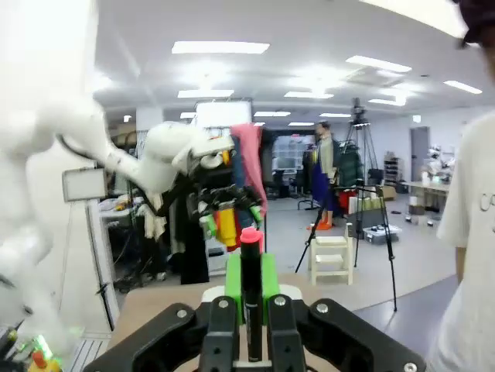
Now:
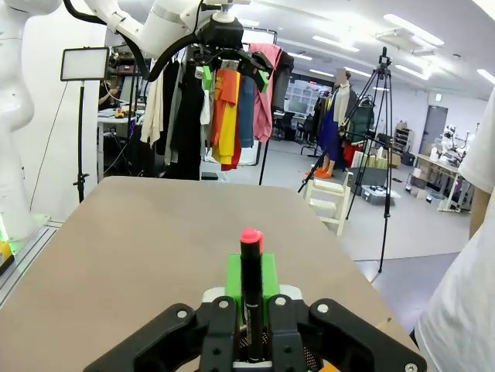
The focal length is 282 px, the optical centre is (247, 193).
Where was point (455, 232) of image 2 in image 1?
hidden
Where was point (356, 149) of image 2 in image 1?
[350, 194]
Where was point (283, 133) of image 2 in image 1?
[277, 191]
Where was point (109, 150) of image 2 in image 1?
[115, 241]
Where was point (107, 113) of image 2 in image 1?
[106, 206]
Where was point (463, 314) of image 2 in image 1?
[454, 354]
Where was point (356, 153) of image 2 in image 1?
[351, 198]
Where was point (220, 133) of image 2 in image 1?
[219, 218]
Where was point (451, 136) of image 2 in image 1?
[438, 155]
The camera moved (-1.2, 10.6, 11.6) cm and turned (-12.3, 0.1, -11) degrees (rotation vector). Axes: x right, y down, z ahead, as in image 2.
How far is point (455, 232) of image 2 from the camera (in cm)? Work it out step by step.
Match in image 1: hidden, so can't triangulate
Depth by eye ≈ 310.8 cm
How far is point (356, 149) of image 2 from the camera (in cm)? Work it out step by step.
Match in image 1: (350, 194)
Lens distortion: too large to triangulate
Depth by eye ≈ 430.6 cm
